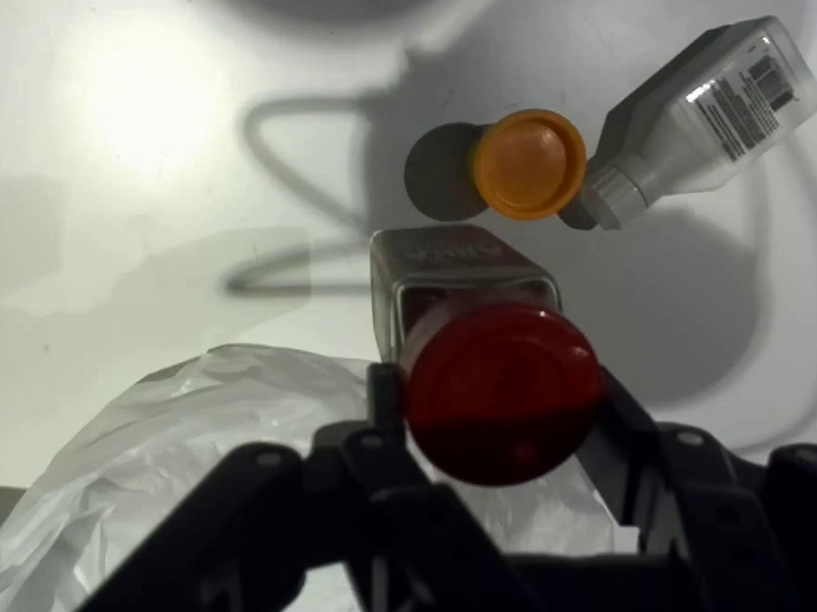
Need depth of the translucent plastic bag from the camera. 33.4 cm
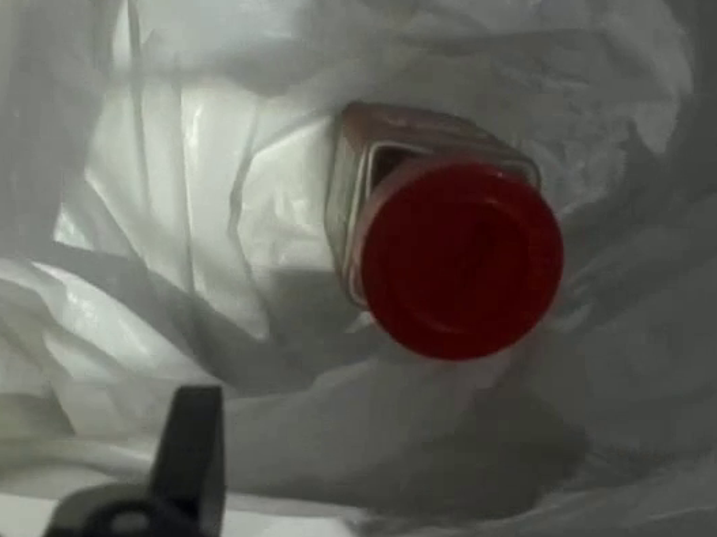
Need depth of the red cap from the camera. 20.9 cm
